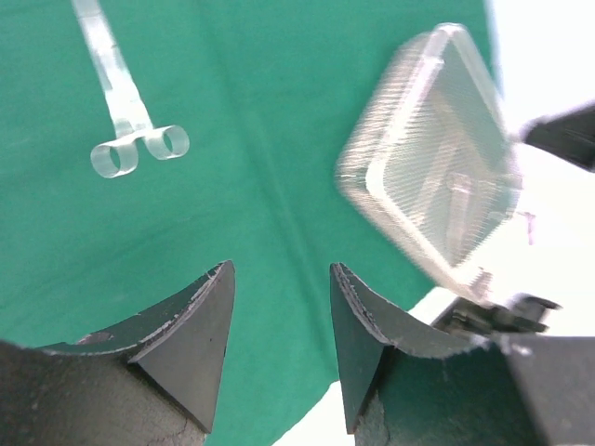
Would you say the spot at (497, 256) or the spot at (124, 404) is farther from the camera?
spot at (497, 256)

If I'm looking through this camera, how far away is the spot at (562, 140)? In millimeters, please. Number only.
350

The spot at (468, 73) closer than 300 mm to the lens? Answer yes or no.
No.

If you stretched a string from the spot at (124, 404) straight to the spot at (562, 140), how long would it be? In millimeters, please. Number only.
424

